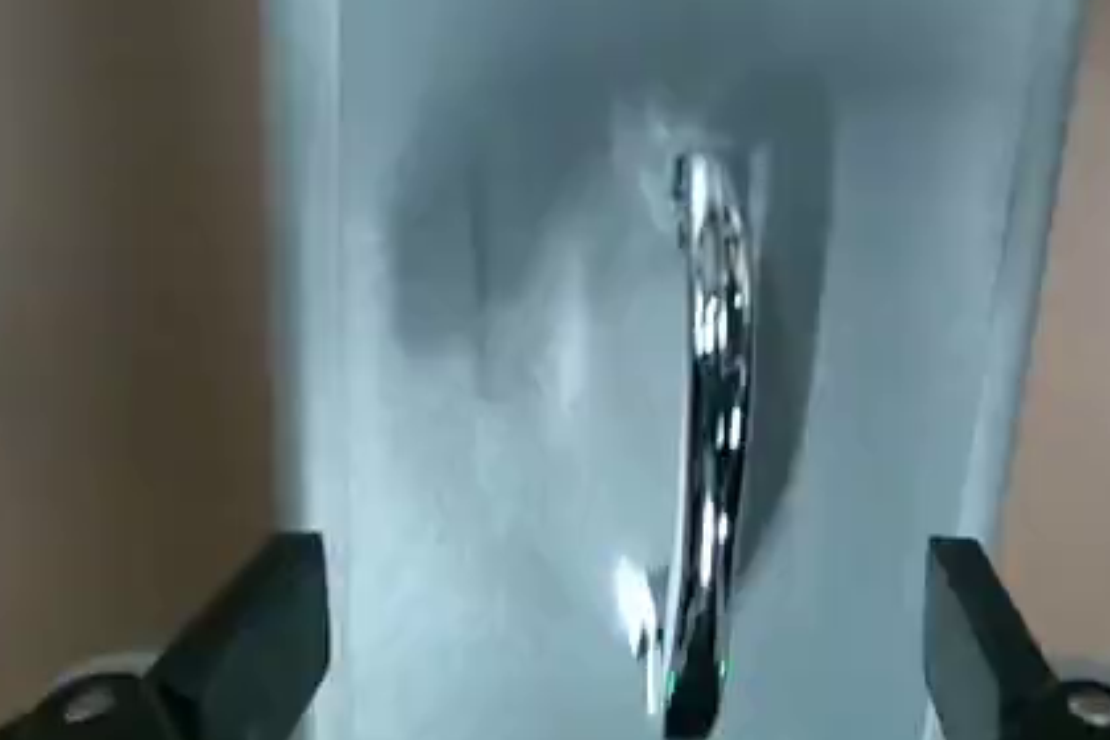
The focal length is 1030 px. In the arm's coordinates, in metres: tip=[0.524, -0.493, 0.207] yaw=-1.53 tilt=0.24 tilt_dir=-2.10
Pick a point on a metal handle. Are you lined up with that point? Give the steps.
Metal handle: pixel (691, 654)
Going straight down, the gripper lands at: (603, 436)
Error right in the image: about 0.013 m
Error up in the image: about -0.040 m
Image right, in the arm's axes = (cos(yaw), sin(yaw)) = (cos(-1.53), sin(-1.53)) = (0.041, -0.999)
Image up, in the arm's axes = (-sin(yaw), cos(yaw)) = (0.999, 0.041)
Move = error right * image right + error up * image up = 0.013 * (0.041, -0.999) + (-0.040) * (0.999, 0.041) = (-0.039, -0.015) m
Target = tip + move = (0.524, -0.493) + (-0.039, -0.015) = (0.485, -0.508) m
Length of the move = sqrt((-0.039)^2 + (-0.015)^2) = 0.042 m
Lined up (within 0.02 m)? 0.042 >= 0.02, so no
